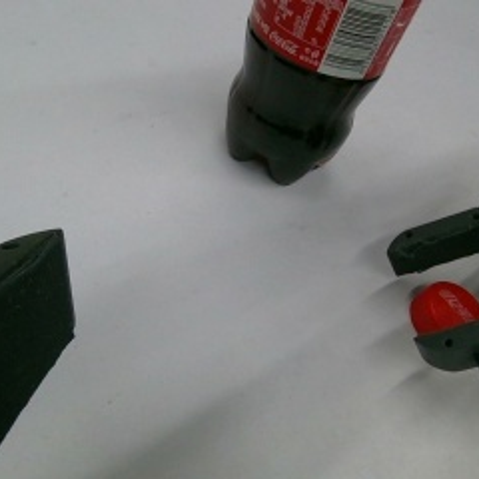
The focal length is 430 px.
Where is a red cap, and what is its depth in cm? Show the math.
Pixel: (446, 306)
Edges: (412, 314), (471, 297)
Size in the image = √((471 − 412)² + (314 − 297)²) = 61 px
Actual size ≈ 2.6 cm
Distance = focal length × actual size / size in the image = 430 × 2.6 / 61 = 18.3 cm
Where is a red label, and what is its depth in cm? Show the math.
Pixel: (334, 34)
Edges: (264, 39), (398, 39)
Size in the image = 398 − 264 = 134 px
Actual size ≈ 5.1 cm
Distance = focal length × actual size / size in the image = 430 × 5.1 / 134 = 16.4 cm
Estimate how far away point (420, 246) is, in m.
0.183
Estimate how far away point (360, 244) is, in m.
0.210
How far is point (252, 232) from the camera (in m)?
0.197
